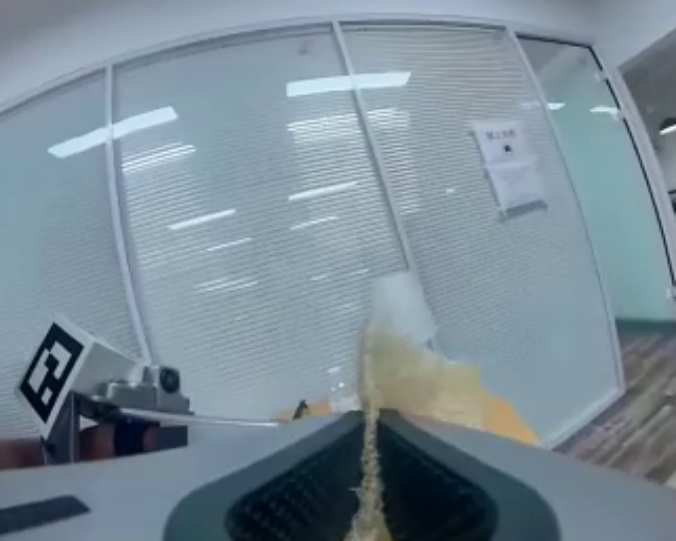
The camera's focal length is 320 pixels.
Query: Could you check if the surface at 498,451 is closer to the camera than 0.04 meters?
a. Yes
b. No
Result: b.
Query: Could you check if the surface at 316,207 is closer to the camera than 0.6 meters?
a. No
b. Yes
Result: a.
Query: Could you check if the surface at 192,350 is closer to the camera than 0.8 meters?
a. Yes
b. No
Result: b.
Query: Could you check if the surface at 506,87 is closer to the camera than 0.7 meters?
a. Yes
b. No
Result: b.
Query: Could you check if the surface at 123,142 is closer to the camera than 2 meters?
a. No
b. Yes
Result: b.
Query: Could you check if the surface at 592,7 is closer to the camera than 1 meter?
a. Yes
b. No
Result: b.
